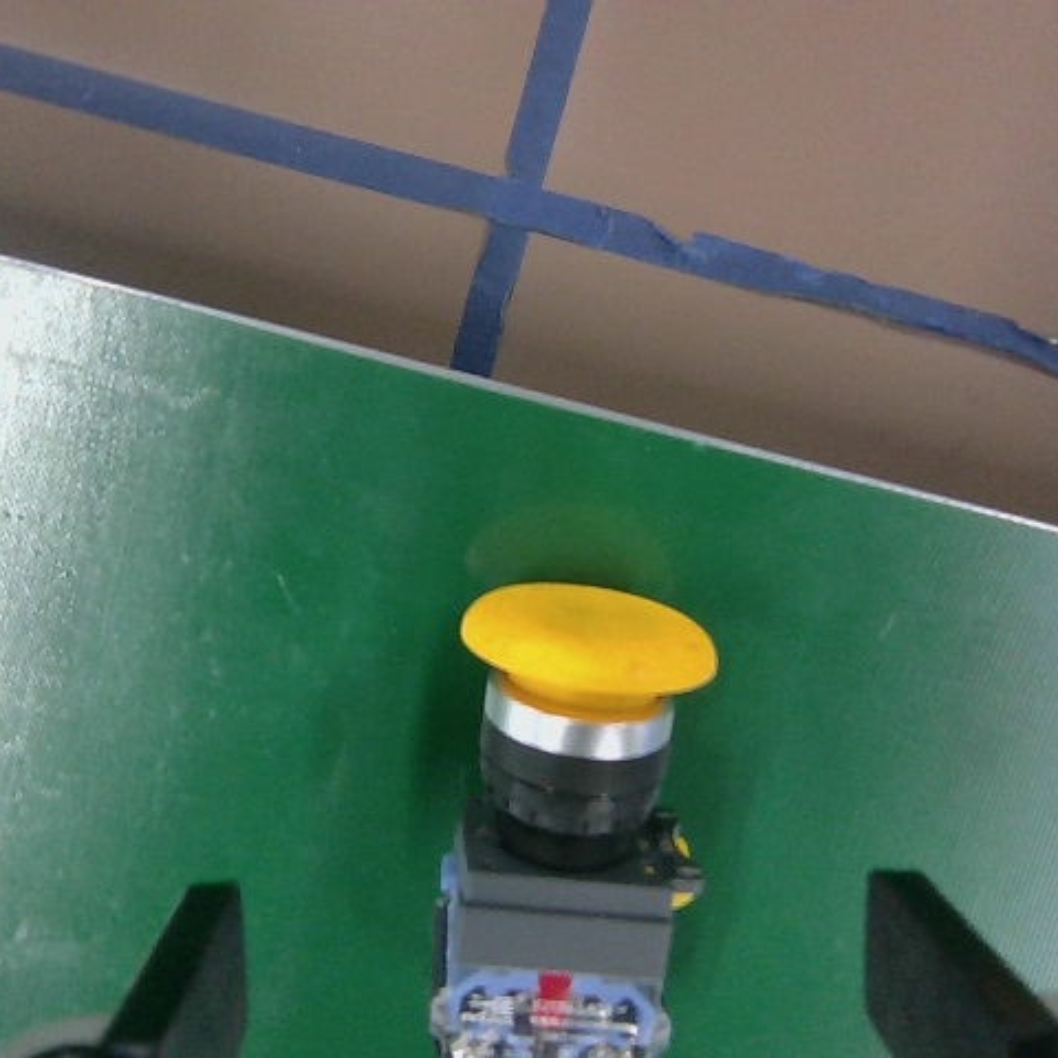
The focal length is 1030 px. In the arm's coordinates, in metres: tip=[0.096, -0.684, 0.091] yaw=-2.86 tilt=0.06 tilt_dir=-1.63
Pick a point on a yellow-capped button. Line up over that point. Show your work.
Yellow-capped button: at (587, 651)
Going straight down, the gripper lands at: (547, 898)
Offset right in the picture ~ 0.006 m
Offset up in the picture ~ 0.039 m
Picture right, in the arm's axes = (cos(yaw), sin(yaw)) = (cos(-2.86), sin(-2.86)) = (-0.961, -0.278)
Picture up, in the arm's axes = (-sin(yaw), cos(yaw)) = (0.278, -0.961)
Move = offset right * picture right + offset up * picture up = 0.006 * (-0.961, -0.278) + 0.039 * (0.278, -0.961) = (0.005, -0.039) m
Target = tip + move = (0.096, -0.684) + (0.005, -0.039) = (0.101, -0.723) m
Length of the move = sqrt(0.005**2 + (-0.039)**2) = 0.039 m
Lined up already (within 0.02 m)? 0.039 >= 0.02, so no
